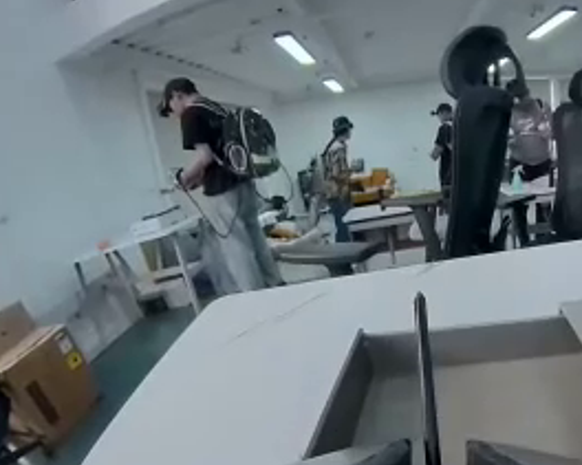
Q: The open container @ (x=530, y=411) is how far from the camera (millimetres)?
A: 143 millimetres from the camera.
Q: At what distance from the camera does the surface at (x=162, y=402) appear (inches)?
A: Looks like 11.5 inches.
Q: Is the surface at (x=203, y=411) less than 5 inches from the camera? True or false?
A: false
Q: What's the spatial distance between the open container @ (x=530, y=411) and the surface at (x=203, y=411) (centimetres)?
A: About 24.5 centimetres apart.
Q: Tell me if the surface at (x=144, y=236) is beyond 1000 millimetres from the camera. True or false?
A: true
